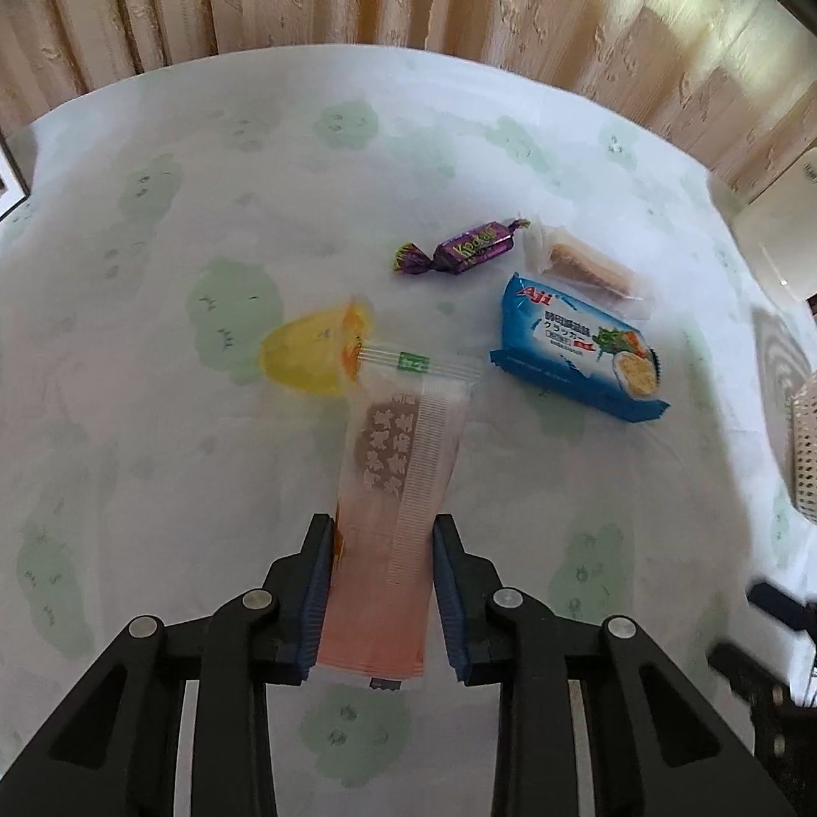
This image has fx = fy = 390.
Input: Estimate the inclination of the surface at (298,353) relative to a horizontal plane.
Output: ~37 deg
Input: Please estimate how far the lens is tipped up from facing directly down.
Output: ~18 deg
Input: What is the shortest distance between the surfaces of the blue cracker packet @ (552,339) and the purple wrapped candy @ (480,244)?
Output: ~0.019 meters
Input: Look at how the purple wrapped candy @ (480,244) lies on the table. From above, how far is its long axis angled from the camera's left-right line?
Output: ~25 deg
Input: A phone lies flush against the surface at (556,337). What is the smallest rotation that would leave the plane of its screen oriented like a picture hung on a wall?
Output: ~84 deg
